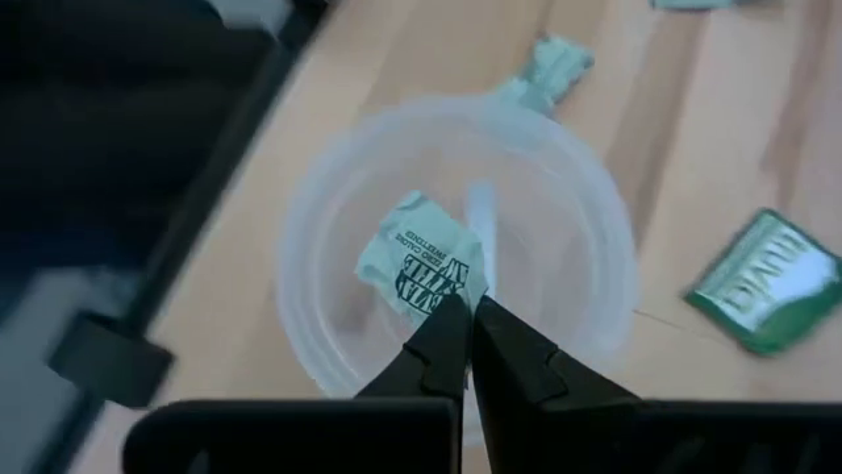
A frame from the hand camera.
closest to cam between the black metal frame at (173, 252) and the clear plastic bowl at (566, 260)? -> the clear plastic bowl
